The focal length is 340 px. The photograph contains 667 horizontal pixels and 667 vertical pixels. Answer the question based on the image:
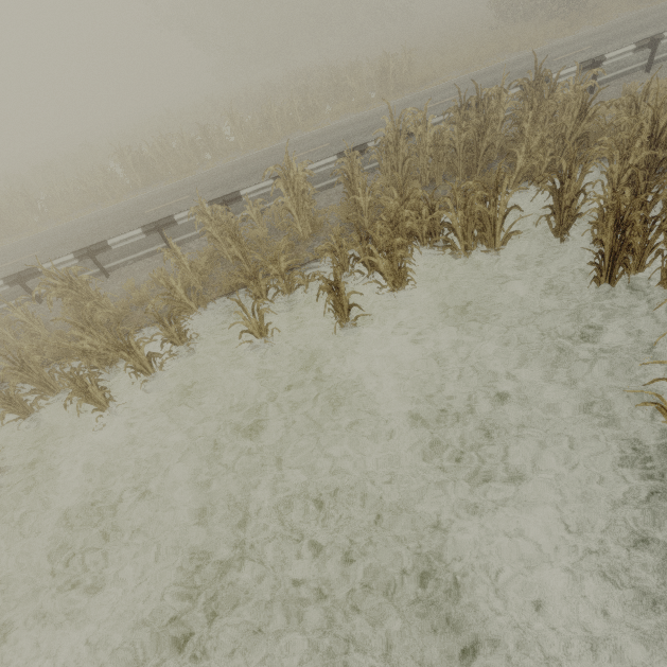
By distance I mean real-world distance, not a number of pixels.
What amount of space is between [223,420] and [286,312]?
2858 mm

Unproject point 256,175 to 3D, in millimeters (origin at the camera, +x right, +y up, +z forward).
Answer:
(-2926, 5953, 12784)

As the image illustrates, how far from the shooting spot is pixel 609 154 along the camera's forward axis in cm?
613

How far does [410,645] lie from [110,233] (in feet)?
46.0

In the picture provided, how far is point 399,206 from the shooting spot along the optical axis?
7.23 metres

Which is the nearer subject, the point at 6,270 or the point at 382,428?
the point at 382,428

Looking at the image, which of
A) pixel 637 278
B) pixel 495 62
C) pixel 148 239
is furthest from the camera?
pixel 495 62

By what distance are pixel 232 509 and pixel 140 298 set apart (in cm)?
576

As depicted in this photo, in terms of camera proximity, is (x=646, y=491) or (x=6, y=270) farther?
(x=6, y=270)

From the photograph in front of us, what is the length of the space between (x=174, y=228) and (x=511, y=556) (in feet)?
38.5

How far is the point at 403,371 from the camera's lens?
5.82 metres

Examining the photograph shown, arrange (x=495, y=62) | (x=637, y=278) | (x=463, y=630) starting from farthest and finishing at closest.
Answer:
(x=495, y=62)
(x=637, y=278)
(x=463, y=630)

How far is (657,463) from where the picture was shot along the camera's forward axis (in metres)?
3.74

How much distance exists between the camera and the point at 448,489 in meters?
4.27

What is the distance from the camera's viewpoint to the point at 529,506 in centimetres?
385

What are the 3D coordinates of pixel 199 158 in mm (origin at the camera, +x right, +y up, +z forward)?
(-7185, 9392, 18196)

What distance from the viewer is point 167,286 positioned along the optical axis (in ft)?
22.8

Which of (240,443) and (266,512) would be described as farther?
(240,443)

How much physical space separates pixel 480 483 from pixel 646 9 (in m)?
26.3

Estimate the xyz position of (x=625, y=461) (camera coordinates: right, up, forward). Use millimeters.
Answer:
(3296, -1452, 3853)

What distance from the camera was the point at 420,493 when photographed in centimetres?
434

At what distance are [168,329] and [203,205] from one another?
3230 mm
